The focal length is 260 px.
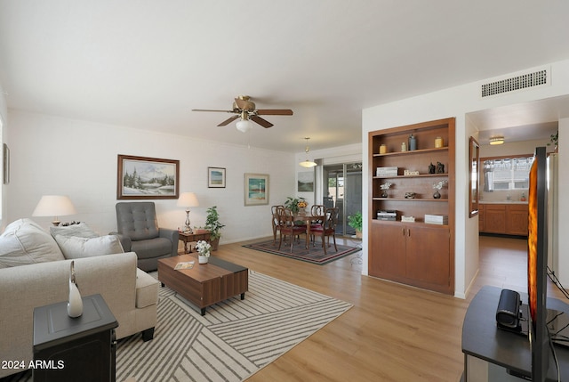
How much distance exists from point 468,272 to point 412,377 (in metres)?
2.21

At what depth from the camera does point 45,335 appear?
3.61 ft

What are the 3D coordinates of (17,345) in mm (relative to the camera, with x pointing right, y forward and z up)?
(-1680, 1647, -973)

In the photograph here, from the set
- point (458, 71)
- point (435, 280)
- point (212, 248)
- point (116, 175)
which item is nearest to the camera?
point (458, 71)

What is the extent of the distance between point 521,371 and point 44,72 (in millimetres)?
4200

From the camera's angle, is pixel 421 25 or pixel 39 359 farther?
pixel 421 25

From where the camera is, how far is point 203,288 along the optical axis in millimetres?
2688

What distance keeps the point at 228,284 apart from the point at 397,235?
2.35m

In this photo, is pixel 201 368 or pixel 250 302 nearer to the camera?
pixel 201 368

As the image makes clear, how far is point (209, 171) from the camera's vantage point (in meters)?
6.16

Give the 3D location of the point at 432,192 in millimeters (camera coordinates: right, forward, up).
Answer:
(2071, 3664, -25)

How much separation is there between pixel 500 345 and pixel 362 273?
10.1 feet

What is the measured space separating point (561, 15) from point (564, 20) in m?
0.09

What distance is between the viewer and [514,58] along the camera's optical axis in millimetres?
2455

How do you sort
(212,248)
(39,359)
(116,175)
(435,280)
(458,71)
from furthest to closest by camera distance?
(212,248) → (116,175) → (435,280) → (458,71) → (39,359)

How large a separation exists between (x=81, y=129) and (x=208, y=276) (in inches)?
144

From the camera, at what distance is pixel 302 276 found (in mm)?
3980

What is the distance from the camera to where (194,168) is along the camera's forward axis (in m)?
5.88

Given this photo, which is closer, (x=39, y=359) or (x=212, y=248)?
(x=39, y=359)

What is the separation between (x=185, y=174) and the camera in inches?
225

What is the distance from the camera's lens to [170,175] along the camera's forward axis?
5.47m

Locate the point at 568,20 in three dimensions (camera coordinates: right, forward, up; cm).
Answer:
(207, 191, 124)

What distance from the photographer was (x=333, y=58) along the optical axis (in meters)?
2.46
